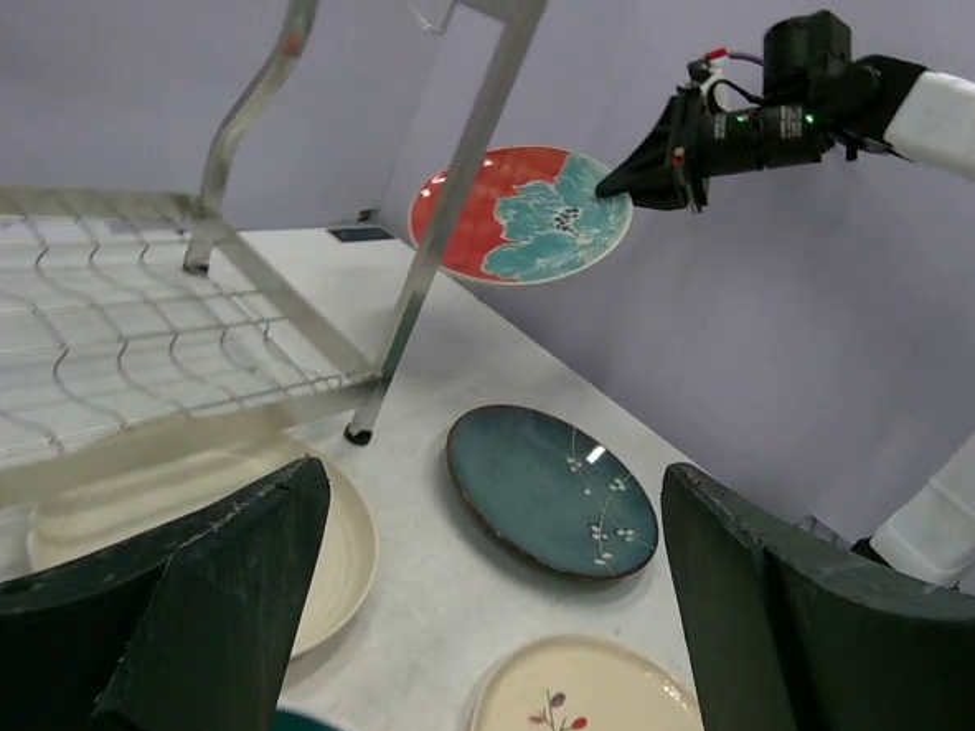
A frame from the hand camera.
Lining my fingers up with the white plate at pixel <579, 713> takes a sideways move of 5 cm to the right.
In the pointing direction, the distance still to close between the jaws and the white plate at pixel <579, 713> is 3 cm.
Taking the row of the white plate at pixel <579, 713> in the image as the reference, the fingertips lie above it.
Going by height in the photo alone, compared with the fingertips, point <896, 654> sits lower.
